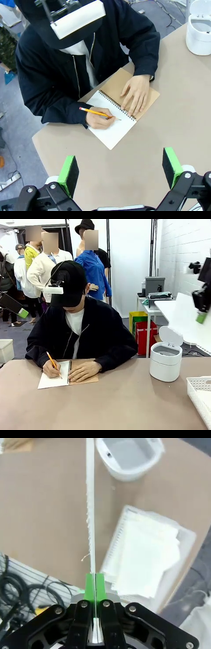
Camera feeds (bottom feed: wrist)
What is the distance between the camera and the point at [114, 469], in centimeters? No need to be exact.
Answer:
31cm.
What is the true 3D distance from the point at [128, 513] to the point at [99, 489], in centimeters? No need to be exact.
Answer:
11cm.
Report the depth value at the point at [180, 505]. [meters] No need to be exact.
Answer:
0.44m.
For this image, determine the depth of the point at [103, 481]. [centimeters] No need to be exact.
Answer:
44cm.
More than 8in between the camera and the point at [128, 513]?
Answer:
Yes.
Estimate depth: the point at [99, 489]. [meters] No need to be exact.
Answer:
0.45m.
